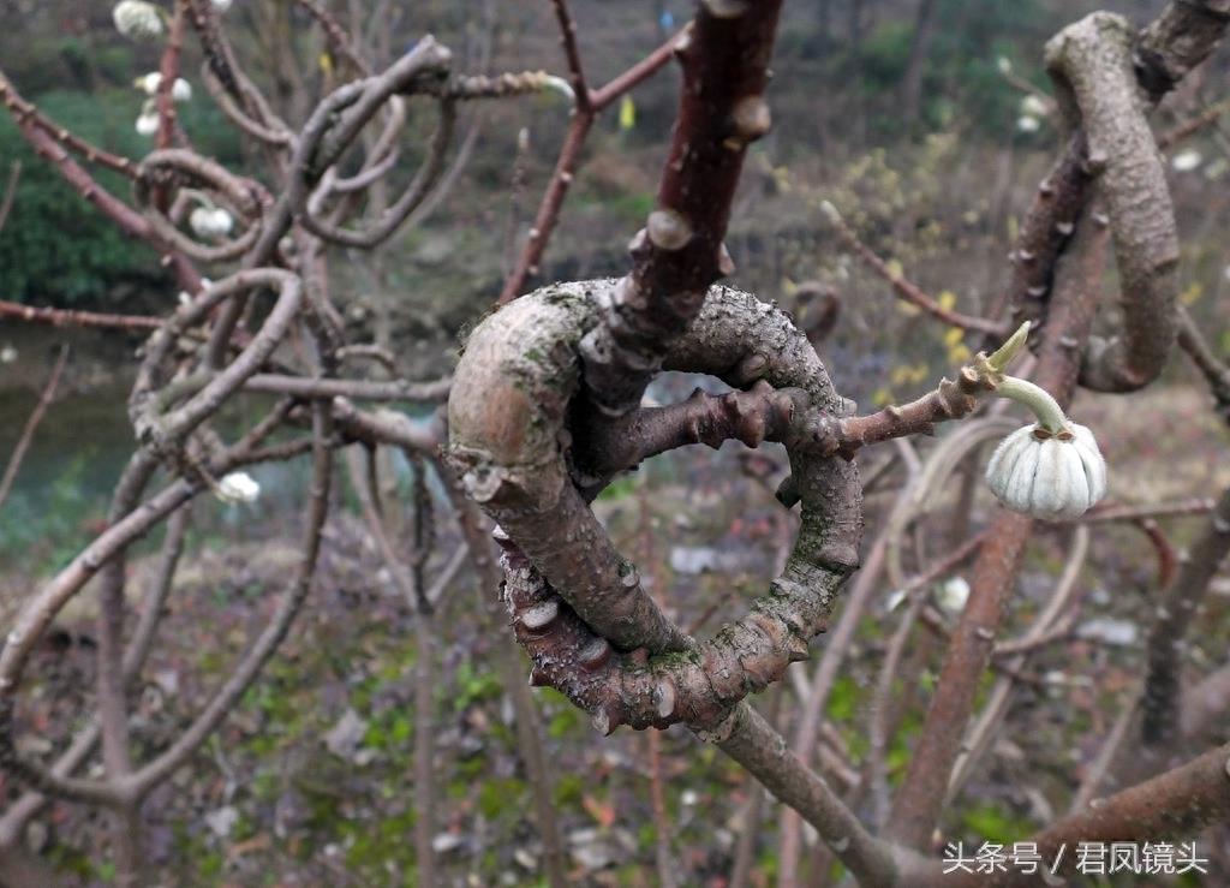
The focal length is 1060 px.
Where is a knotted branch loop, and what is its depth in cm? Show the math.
Pixel: (578, 554)
Endpoints: (545, 288), (733, 705)
Apparent span = √((733 − 545)² + (705 − 288)²) = 457 px
True span ≈ 7.5 cm
Depth = focal length × true span ÷ apparent span = 1060 × 7.5 ÷ 457 = 17.4 cm
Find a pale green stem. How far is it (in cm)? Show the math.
Pixel: (1034, 403)
Endpoints: (1003, 379), (1067, 425)
Apparent span = √((1067 − 1003)² + (425 − 379)²) = 79 px
True span ≈ 1.3 cm
Depth = focal length × true span ÷ apparent span = 1060 × 1.3 ÷ 79 = 17.4 cm
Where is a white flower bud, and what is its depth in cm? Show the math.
Pixel: (1048, 471)
Endpoints: (986, 471), (1105, 472)
Apparent span = √((1105 − 986)² + (472 − 471)²) = 119 px
True span ≈ 2.1 cm
Depth = focal length × true span ÷ apparent span = 1060 × 2.1 ÷ 119 = 18.7 cm
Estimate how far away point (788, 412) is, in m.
0.170
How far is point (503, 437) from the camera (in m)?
0.147
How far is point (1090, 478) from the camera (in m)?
0.186
